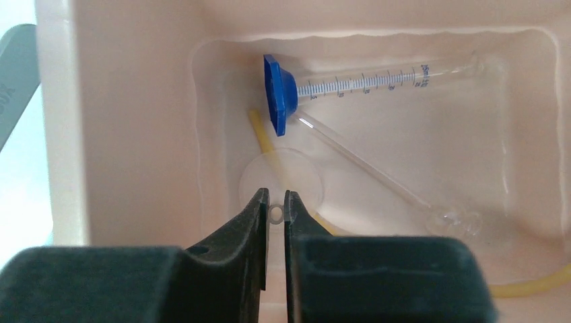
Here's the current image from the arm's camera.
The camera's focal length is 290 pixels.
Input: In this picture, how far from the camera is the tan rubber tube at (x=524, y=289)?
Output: Maybe 7.4 in.
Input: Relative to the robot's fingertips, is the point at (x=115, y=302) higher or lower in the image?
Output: In the image, the point at (x=115, y=302) appears lower than the robot's fingertips.
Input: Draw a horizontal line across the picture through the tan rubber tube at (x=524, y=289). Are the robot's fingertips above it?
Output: Yes.
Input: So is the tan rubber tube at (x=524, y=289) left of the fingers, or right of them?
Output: That's right.
